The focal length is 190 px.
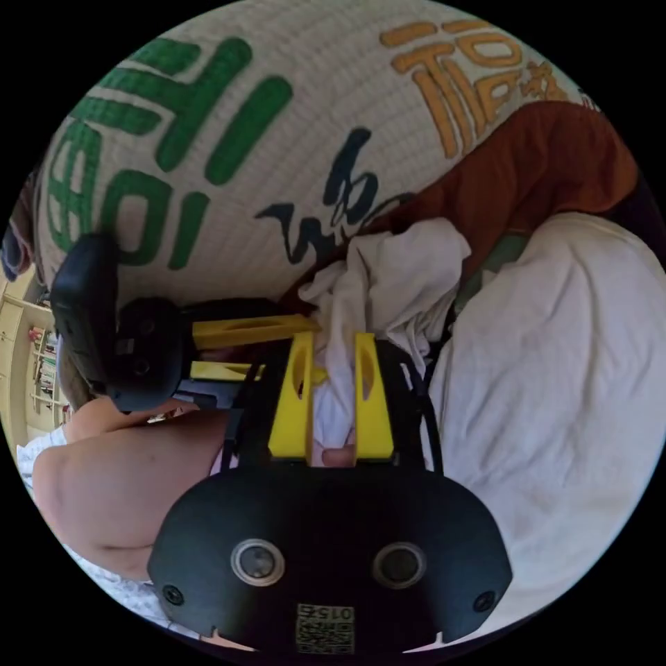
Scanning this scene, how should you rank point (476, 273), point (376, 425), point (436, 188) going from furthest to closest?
point (476, 273)
point (436, 188)
point (376, 425)

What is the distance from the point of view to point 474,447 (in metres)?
0.097

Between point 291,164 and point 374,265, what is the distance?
11.1cm

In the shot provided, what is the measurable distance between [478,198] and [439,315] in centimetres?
12.5

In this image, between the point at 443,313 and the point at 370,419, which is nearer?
the point at 370,419

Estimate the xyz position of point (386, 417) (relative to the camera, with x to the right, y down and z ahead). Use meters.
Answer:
(0.021, 0.031, 0.069)

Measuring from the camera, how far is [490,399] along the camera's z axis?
99 millimetres

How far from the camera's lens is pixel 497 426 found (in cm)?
8.9

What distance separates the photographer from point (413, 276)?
0.503ft

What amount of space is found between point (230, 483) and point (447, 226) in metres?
0.209

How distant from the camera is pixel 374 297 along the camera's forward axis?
16.8 cm

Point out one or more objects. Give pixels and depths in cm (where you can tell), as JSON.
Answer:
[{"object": "white short sleeve", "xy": [395, 277], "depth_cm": 15.9}, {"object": "bare leg", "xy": [125, 499]}, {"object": "brown-red sheet", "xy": [548, 173]}]

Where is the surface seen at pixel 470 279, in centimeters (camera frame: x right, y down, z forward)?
(15.6, -6.5, 18.1)

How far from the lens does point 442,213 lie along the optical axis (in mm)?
147

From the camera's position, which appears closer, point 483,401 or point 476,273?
point 483,401

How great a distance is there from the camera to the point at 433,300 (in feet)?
0.534

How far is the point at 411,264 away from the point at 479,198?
0.325 feet

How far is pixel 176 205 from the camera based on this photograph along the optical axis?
7.4 cm
